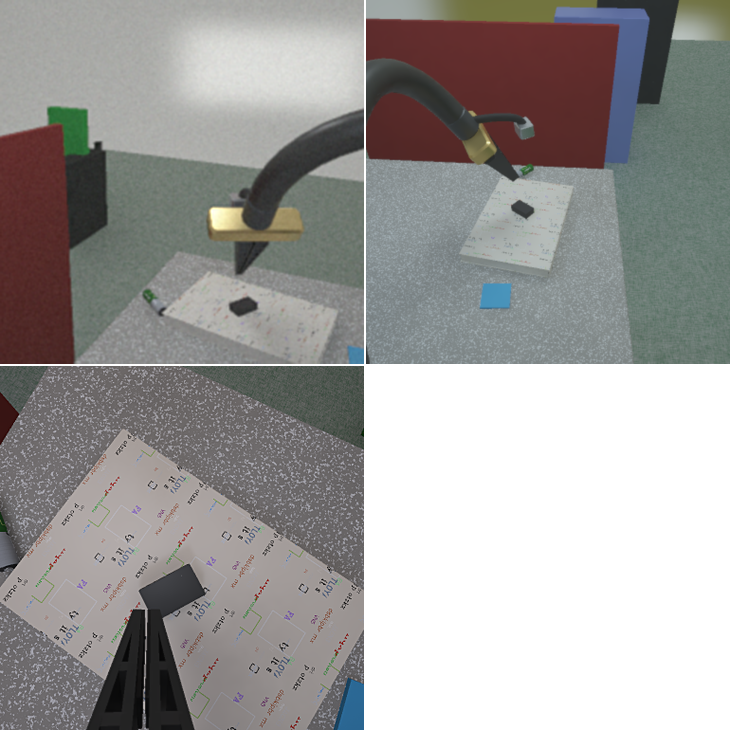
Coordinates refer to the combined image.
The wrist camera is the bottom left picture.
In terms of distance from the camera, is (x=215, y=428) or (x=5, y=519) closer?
(x=5, y=519)

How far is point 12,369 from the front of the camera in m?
1.124

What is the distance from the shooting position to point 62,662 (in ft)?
0.558

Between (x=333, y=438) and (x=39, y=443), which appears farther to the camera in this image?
(x=333, y=438)

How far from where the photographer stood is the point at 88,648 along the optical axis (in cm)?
15.5

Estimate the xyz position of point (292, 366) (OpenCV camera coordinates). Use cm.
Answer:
(61.8, -104.0, 133.1)

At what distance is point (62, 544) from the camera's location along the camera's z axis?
16.0cm

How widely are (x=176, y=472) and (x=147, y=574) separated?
0.085 metres

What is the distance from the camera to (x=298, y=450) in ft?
0.709

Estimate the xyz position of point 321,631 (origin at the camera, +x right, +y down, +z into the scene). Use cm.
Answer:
(10.3, 6.3, 17.8)

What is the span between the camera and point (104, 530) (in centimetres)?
16.5

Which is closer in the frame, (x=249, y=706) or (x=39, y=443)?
(x=249, y=706)

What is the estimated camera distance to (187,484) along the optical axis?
0.581 feet

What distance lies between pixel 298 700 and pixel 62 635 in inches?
7.07

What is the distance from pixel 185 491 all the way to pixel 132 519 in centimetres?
4.7

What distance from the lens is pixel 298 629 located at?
6.93 inches

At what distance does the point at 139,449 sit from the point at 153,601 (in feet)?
0.396
